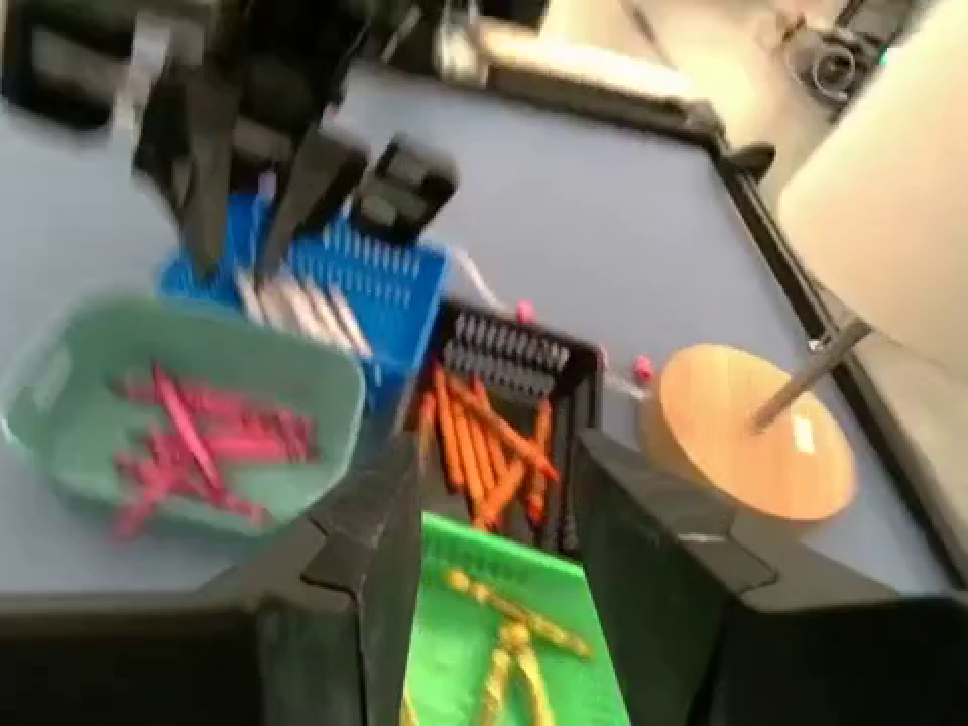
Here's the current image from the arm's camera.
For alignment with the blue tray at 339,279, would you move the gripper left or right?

left

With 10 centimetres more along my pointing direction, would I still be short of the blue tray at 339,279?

yes

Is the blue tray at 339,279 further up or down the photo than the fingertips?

up

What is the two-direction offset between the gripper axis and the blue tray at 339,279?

7.9 centimetres to the left and 5.2 centimetres down

